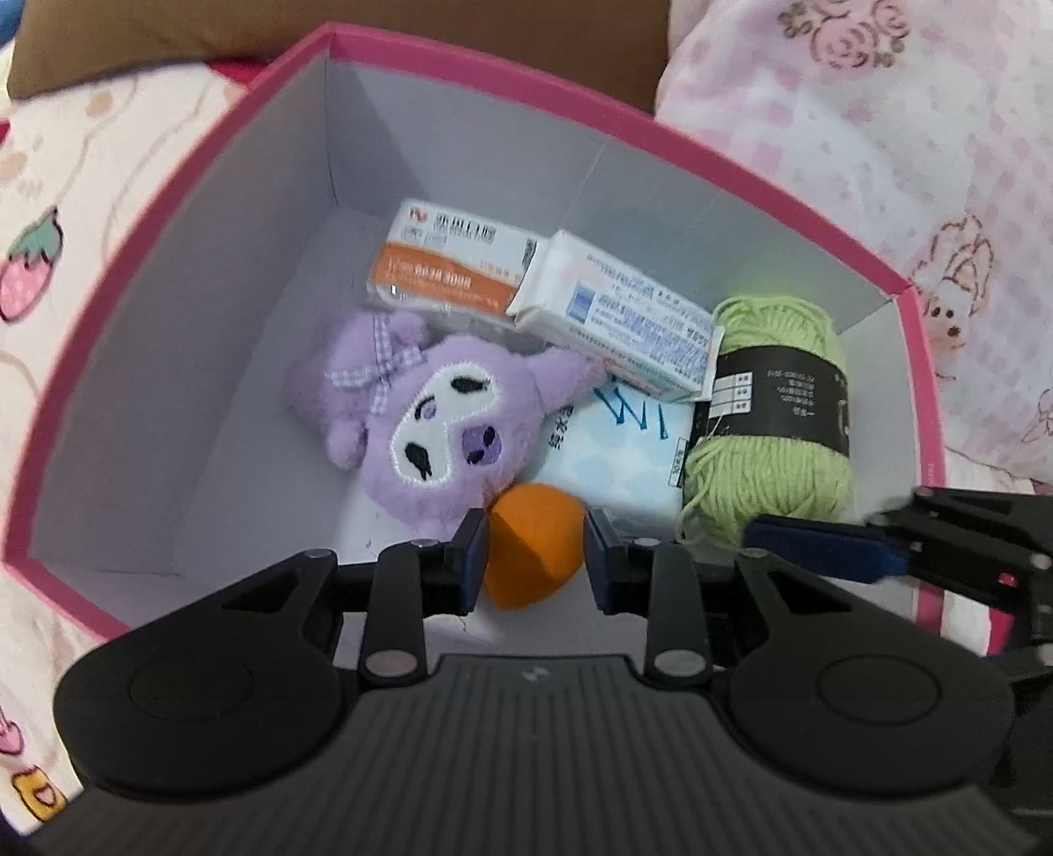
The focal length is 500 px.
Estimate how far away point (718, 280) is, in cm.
22.1
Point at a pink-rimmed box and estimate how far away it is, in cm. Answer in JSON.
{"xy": [170, 477], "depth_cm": 14.4}
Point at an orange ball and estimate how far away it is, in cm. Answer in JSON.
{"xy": [520, 515], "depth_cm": 17.0}
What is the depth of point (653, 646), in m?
0.066
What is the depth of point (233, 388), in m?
0.184
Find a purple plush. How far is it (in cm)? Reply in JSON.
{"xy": [455, 417], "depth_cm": 17.3}
